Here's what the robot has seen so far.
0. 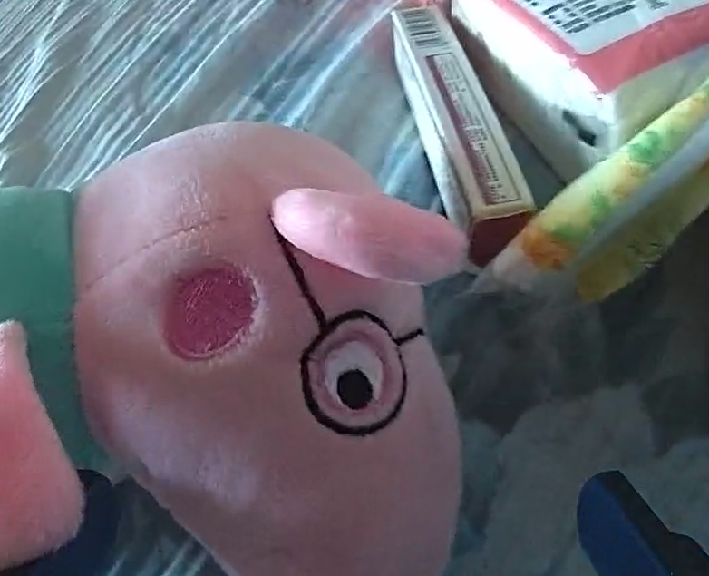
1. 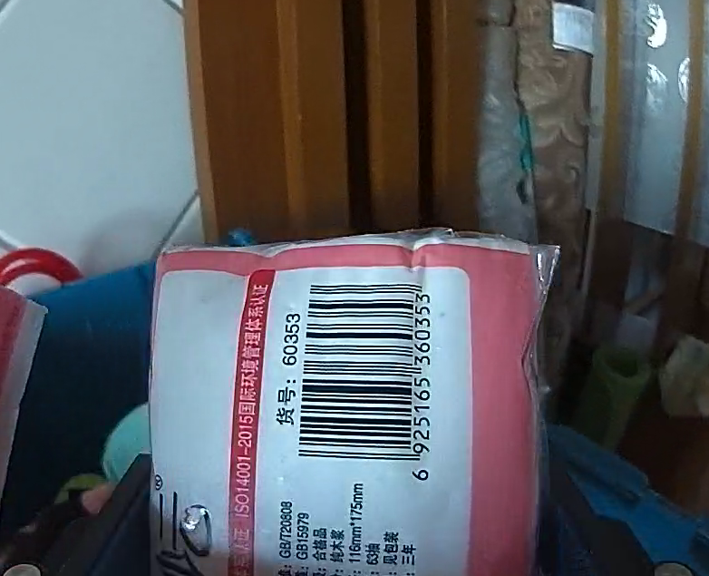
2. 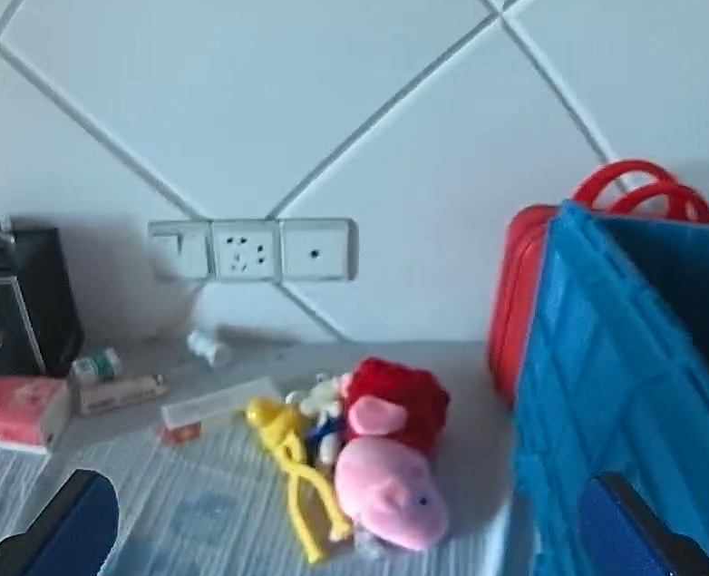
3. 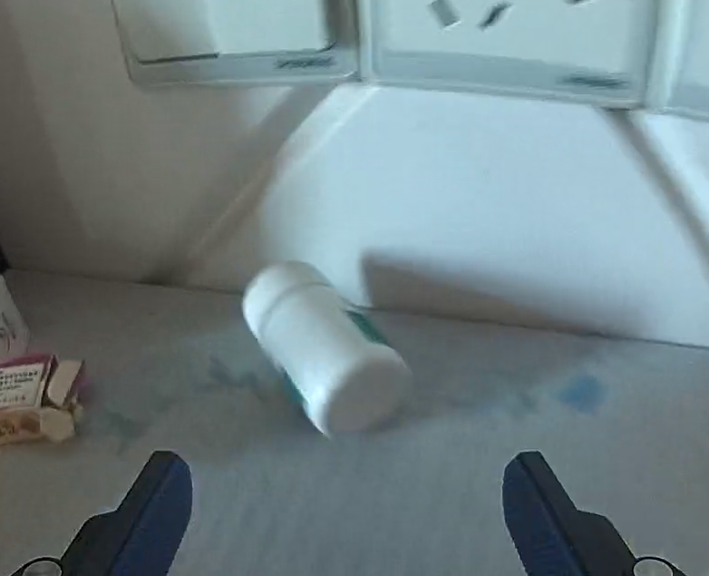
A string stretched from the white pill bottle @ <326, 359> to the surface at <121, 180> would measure 12.4 centimetres.
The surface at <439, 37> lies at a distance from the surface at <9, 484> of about 18.8 centimetres.
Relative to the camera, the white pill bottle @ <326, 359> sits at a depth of 14.9 centimetres.
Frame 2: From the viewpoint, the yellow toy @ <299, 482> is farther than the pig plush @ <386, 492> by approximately 6.9 centimetres.
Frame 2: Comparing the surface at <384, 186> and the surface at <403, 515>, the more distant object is the surface at <384, 186>.
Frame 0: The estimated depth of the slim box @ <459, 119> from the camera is 14.4 centimetres.
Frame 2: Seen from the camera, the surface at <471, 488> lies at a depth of 49.7 centimetres.
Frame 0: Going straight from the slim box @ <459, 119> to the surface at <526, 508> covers 10.3 centimetres.
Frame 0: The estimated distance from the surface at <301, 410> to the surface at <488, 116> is 9.5 centimetres.
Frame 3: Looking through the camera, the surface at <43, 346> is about 19.4 centimetres away.
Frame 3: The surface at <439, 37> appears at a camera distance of 14.4 centimetres.
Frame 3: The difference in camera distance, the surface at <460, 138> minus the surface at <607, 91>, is 2.5 centimetres.
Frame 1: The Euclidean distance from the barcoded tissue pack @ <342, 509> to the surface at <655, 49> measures 113.5 centimetres.
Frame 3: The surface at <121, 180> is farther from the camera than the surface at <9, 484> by 6.5 centimetres.
